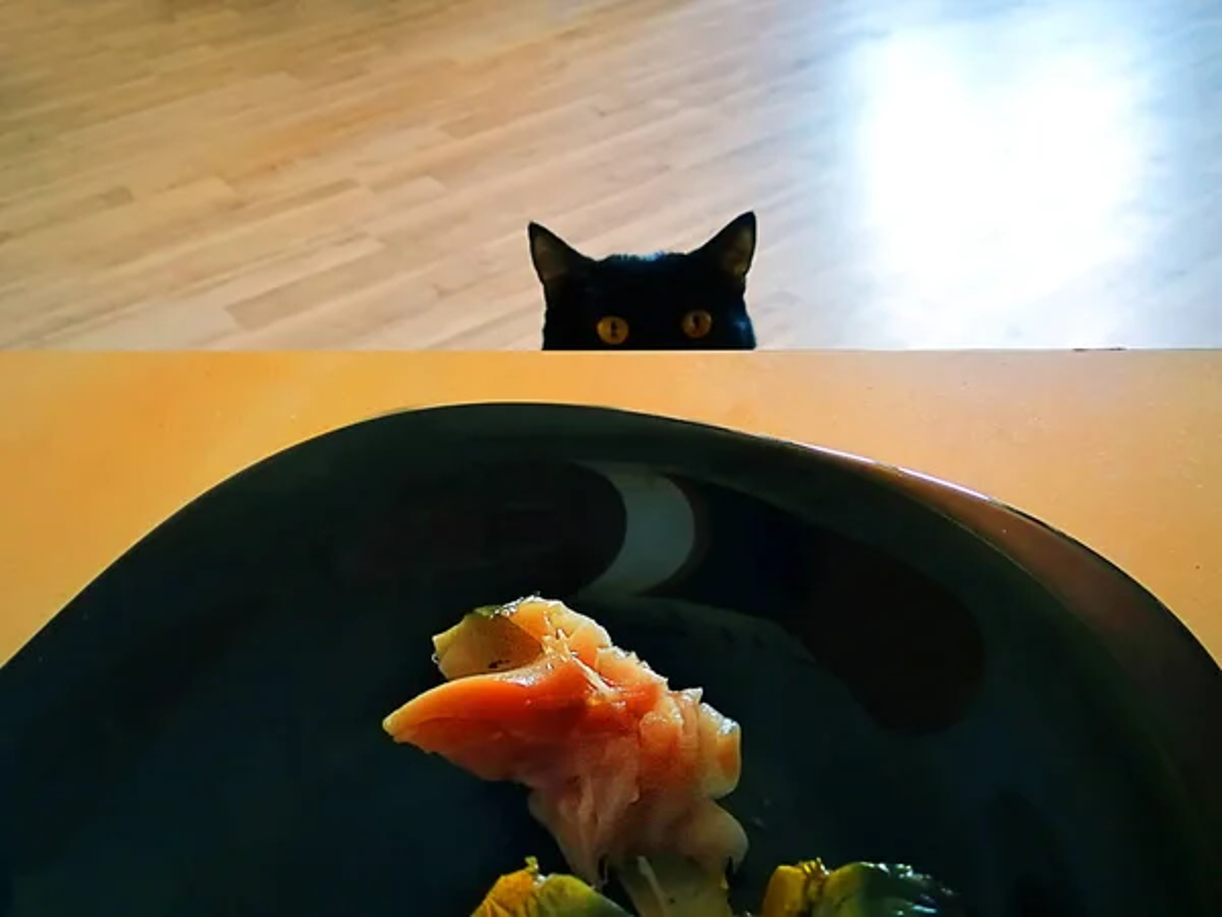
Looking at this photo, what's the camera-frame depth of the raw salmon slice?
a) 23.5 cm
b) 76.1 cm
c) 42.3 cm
c
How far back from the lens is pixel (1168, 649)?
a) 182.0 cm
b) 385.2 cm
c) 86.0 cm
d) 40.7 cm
d
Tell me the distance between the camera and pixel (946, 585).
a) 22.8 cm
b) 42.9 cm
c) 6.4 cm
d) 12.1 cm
b
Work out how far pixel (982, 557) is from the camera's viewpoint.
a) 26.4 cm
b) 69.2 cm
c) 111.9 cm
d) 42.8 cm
d
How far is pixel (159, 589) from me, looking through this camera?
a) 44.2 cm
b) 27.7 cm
a
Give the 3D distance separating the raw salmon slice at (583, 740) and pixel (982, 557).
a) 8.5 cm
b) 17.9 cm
a
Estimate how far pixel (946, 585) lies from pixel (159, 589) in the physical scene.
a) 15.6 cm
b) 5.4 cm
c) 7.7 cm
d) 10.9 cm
a
